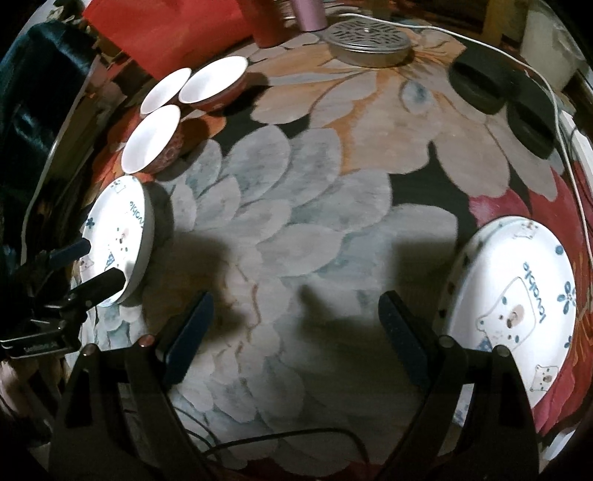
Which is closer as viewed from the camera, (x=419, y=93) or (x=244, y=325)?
(x=244, y=325)

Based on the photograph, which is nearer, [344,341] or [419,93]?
[344,341]

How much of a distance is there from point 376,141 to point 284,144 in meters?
0.10

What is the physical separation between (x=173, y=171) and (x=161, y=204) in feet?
0.16

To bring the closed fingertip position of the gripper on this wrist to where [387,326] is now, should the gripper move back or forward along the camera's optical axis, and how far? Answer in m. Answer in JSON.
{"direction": "back", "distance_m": 0.031}

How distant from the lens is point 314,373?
0.559 ft

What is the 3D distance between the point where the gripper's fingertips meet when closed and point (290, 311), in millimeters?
69

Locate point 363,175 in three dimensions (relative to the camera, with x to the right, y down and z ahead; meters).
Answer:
(0.069, -0.059, 0.209)

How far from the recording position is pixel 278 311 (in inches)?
7.65

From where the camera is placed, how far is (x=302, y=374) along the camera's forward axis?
0.565 feet

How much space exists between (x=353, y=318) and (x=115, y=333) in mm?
318

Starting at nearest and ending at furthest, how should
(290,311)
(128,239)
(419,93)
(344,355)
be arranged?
(344,355), (290,311), (419,93), (128,239)

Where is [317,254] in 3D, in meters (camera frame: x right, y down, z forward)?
(0.021, 0.017, 0.200)

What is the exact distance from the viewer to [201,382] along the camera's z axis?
0.616ft

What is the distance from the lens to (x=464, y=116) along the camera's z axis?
198mm

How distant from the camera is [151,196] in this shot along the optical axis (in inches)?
10.84

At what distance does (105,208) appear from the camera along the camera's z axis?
0.894 ft

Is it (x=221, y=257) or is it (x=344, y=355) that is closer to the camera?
(x=344, y=355)

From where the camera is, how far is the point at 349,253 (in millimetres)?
193

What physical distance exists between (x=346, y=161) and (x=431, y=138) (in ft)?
0.35

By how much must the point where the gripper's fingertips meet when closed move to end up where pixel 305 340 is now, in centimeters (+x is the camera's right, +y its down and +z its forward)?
(1.0, 5.4, 5.2)

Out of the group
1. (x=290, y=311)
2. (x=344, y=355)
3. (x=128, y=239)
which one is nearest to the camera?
(x=344, y=355)

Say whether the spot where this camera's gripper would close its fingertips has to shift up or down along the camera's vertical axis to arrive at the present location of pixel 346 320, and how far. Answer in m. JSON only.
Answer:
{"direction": "down", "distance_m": 0.035}

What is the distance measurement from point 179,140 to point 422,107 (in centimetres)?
31.0

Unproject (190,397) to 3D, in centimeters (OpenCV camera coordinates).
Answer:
(-11.2, 17.9, 18.5)

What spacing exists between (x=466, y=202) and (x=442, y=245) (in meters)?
0.06

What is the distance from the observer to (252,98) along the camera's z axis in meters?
0.28
